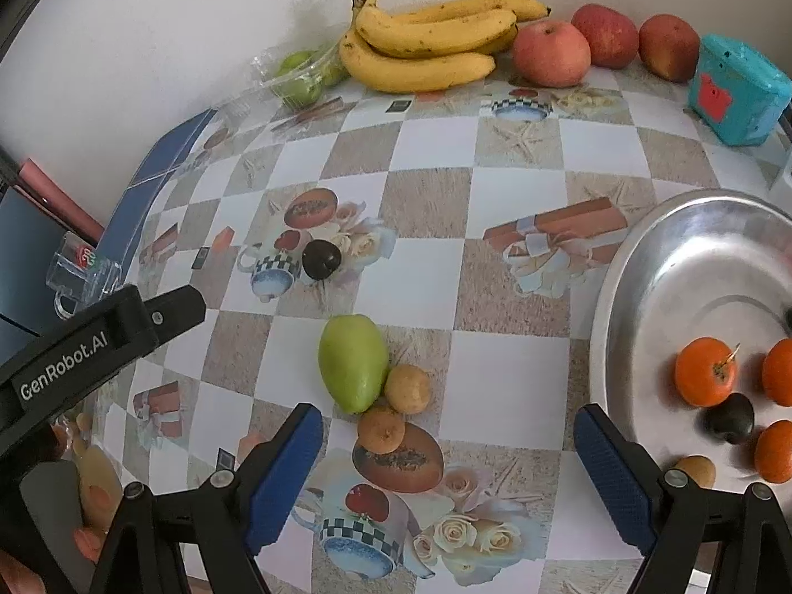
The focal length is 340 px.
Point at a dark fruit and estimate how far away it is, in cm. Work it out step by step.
Location: (321, 260)
Edges: (309, 277), (331, 242)
Size in the image = sqrt((331 - 309)**2 + (277 - 242)**2) = 41 px
Real size ~ 2.7 cm
Distance = focal length * real size / size in the image = 340 * 2.7 / 41 = 22.4 cm
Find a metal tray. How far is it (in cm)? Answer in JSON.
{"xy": [671, 242], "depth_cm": 16.9}
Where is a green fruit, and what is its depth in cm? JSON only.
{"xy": [351, 363], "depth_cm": 16.5}
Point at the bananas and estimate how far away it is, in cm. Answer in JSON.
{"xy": [430, 46], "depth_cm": 24.1}
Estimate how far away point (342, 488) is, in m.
0.17
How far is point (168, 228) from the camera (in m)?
0.31
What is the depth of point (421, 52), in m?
0.25
